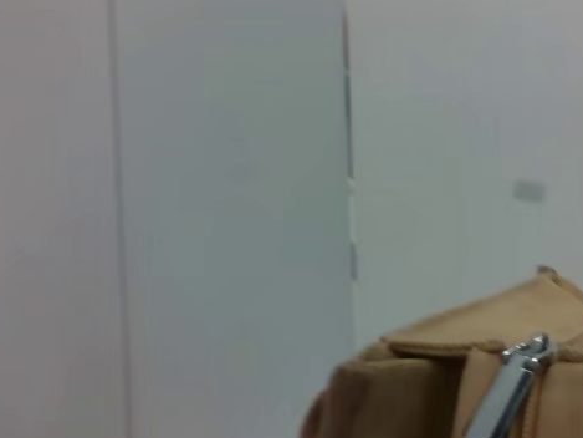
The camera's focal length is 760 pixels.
**What's the z-distance of pixel (316, 367) from the camera in centimetres? Reply in plain English.**
86.3 cm, roughly.

**What's the z-distance of pixel (29, 412) from the camera in centimetres? Reply in plain English.**
49.3 cm, roughly.

**What's the z-distance of pixel (82, 46) from the camera in centimetres? Reply in plain English.**
53.9 cm, roughly.

